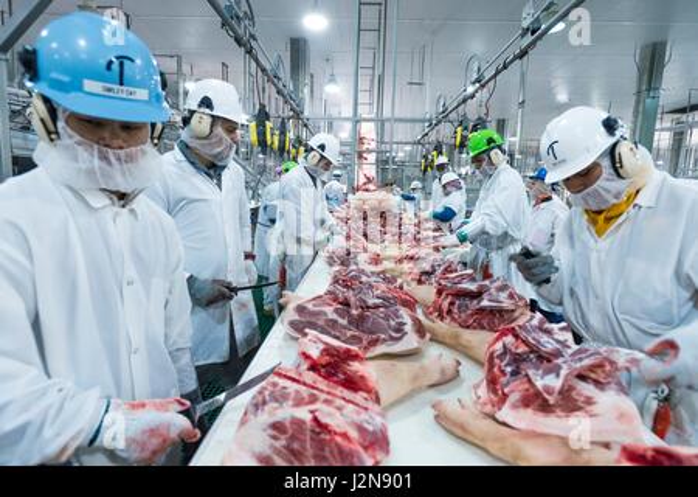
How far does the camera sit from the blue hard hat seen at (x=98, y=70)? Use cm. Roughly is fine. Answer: 91 cm
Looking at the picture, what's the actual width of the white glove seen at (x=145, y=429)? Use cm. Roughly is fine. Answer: 10 cm
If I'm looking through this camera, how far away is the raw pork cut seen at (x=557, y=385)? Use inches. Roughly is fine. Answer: 37 in
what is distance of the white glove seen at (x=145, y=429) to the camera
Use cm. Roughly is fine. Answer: 86 cm
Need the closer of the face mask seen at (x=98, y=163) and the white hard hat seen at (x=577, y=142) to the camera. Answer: the face mask
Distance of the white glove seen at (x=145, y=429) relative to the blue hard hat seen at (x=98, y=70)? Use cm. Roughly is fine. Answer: 62 cm
